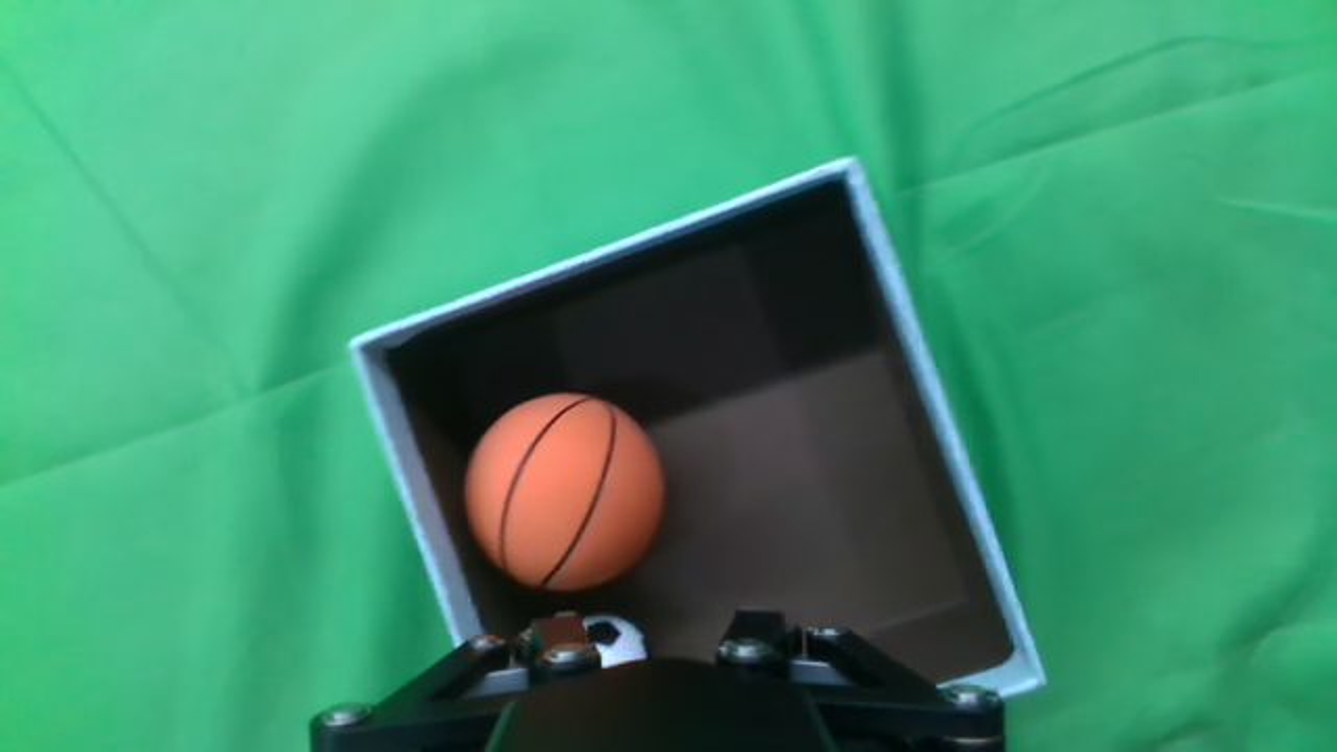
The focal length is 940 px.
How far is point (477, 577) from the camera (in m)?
0.283
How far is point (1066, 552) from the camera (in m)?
0.320
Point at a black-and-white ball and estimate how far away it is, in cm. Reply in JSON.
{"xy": [615, 636], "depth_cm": 30.2}
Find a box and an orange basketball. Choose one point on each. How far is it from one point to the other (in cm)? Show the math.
Box: pixel (732, 322), depth ≈ 32.2 cm
Orange basketball: pixel (565, 479), depth ≈ 26.7 cm
Gap across the image ≈ 6.9 cm
Depth gap = 32.2 - 26.7 = 5.5 cm
Straight-line distance = sqrt(gap across the image^2 + depth gap^2) = sqrt(6.9^2 + 5.5^2) = 8.8 cm
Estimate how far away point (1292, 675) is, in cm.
31.6
